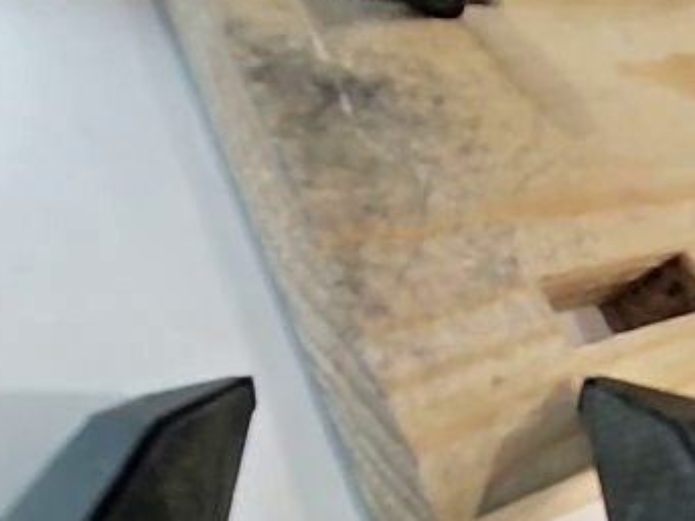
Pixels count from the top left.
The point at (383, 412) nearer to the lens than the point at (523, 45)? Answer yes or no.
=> yes
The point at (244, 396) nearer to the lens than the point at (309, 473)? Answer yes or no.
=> yes
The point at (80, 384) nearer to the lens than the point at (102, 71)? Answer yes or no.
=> yes
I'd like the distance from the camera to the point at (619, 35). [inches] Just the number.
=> 7.2
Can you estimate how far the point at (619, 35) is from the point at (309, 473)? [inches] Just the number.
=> 5.9
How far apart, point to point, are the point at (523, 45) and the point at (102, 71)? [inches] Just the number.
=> 4.2
